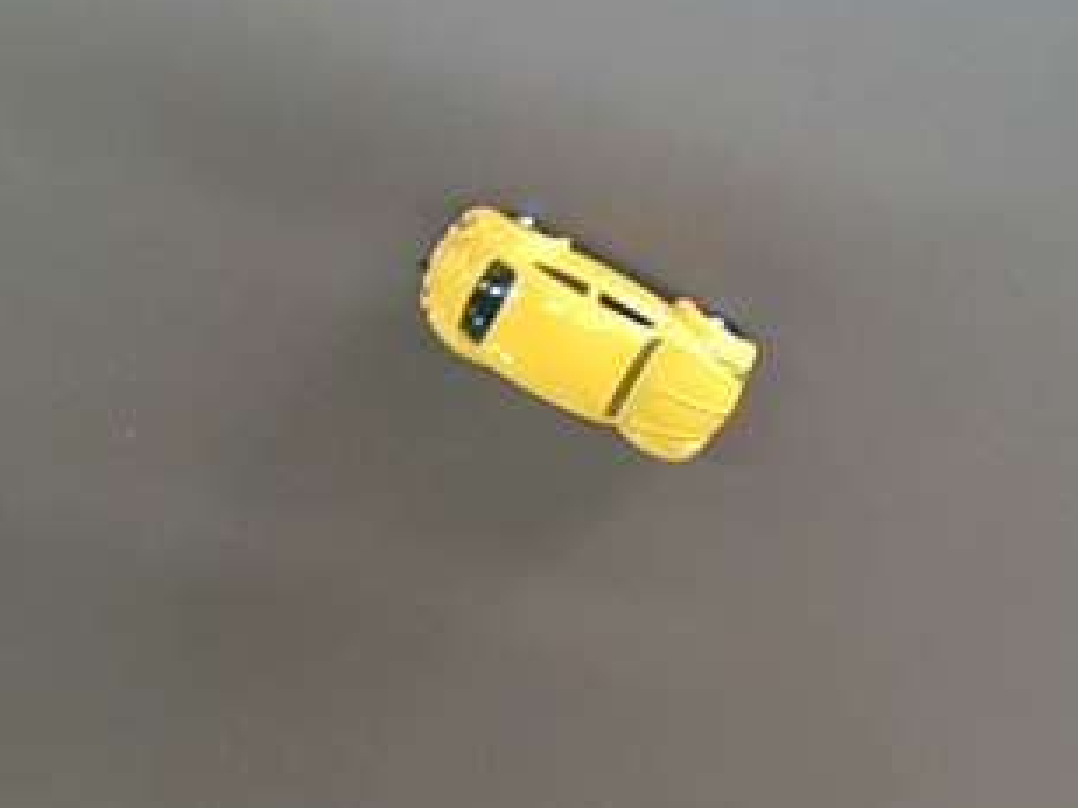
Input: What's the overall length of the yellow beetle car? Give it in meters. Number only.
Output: 0.106
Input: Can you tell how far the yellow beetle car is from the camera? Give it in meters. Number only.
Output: 0.402
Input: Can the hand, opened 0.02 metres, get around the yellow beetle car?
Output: No.
